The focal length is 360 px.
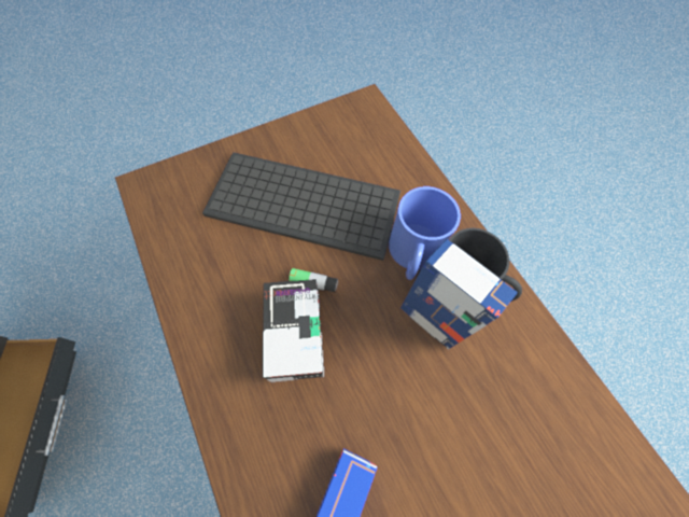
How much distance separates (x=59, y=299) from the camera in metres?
1.501

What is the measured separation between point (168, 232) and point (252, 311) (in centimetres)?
19.8

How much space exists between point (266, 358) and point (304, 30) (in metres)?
2.368

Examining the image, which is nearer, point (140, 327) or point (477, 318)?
point (477, 318)

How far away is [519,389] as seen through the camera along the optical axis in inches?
19.19

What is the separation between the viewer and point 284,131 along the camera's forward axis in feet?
2.191

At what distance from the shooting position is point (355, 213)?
22.74 inches

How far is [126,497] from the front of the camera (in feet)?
4.006

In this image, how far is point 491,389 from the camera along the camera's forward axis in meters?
0.487

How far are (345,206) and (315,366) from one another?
0.264m

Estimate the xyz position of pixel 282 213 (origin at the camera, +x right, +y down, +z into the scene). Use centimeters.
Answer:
(-9.9, -7.2, 57.6)

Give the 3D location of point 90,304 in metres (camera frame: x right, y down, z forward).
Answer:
(-1.055, 0.190, 1.496)

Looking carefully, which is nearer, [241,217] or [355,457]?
[355,457]

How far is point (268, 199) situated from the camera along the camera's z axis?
1.923 ft

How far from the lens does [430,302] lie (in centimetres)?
44.0

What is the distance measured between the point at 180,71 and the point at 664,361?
2.748 metres

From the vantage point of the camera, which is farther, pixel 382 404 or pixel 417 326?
pixel 417 326
